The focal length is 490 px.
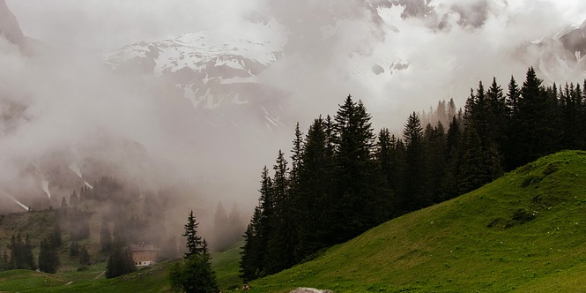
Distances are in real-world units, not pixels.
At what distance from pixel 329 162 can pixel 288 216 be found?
35.6 feet

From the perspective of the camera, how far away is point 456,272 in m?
38.5

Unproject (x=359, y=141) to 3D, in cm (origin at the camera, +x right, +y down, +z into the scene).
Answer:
(1021, -71, 7337)

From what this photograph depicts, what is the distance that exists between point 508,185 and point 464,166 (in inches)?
724

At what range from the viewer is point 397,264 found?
44927 millimetres

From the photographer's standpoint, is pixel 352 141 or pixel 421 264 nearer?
pixel 421 264

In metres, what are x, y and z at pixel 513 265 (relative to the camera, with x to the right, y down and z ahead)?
(16.59, 8.89, 36.30)

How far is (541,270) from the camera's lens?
3326 centimetres

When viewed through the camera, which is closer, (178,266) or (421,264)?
(421,264)

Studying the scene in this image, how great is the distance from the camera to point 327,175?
3017 inches

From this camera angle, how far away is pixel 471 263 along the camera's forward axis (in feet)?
129

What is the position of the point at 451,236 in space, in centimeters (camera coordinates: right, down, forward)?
(1521, 852, 4639)

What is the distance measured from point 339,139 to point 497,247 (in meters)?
36.5

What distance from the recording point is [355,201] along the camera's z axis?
71457 millimetres

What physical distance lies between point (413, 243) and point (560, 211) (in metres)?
13.7

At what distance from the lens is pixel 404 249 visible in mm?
47944

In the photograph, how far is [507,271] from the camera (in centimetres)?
3535

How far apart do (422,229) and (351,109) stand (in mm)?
30637

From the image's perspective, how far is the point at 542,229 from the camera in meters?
41.6

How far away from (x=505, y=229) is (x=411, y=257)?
8.85 m
